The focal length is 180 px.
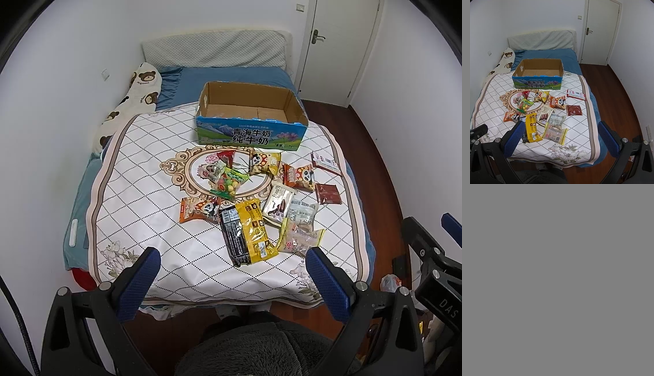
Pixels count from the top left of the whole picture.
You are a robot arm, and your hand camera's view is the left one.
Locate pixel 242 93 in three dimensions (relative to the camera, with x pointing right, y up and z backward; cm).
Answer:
(3.7, 39.9, -62.2)

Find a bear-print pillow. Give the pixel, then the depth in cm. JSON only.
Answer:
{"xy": [129, 101], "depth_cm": 112.1}

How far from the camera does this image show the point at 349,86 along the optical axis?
1620 millimetres

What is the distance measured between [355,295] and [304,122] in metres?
0.542

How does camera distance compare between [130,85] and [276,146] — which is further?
[130,85]

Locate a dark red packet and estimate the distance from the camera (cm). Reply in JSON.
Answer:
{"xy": [328, 192], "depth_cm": 47.5}

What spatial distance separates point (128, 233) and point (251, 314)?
31.98 inches

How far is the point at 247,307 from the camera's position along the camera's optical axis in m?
0.947

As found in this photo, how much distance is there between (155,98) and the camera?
122.3 cm

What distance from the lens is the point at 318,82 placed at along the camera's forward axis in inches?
65.88

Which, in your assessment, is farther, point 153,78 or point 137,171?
point 153,78

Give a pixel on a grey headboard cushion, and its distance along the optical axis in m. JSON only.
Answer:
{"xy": [213, 52], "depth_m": 1.358}

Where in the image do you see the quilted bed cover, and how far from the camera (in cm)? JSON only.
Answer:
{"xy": [149, 203], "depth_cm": 45.1}

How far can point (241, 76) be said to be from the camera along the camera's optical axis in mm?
1385

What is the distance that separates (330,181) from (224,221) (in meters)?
0.351

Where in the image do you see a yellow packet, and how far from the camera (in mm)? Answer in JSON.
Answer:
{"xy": [255, 230], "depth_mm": 416}

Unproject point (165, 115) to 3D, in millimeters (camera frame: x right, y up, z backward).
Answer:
(-261, 306, -610)

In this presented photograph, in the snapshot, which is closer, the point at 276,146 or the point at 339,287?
the point at 339,287

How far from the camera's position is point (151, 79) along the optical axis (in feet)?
4.006

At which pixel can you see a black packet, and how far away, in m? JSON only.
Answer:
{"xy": [233, 236], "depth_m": 0.413}

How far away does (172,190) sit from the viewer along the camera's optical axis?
478mm

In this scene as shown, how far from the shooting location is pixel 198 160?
0.514 metres

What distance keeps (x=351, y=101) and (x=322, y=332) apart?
267.6cm
